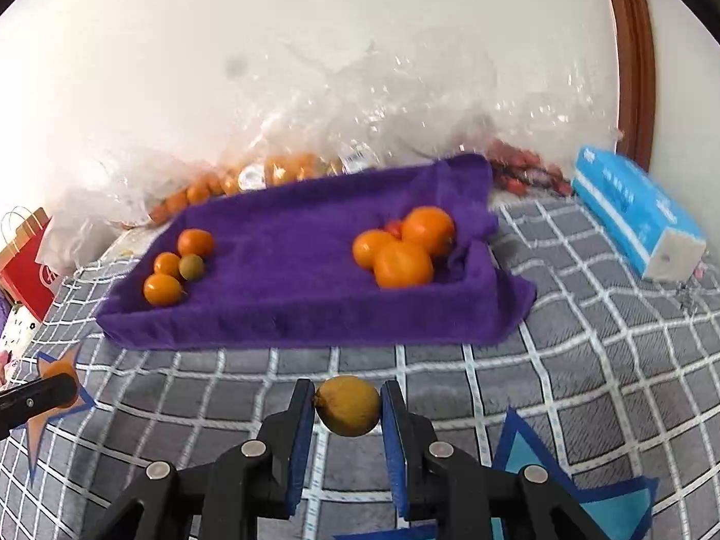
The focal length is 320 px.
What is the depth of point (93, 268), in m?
0.394
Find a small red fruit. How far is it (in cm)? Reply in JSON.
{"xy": [394, 226], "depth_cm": 25.7}
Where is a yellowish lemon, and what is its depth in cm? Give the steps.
Pixel: (347, 406)
Edge pixels: (347, 375), (347, 437)
Apparent size = 437 - 375 = 62 px
True size ≈ 2.3 cm
Depth = focal length × true size / apparent size = 320 × 2.3 / 62 = 11.9 cm
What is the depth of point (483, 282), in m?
0.174
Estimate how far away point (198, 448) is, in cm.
16.4
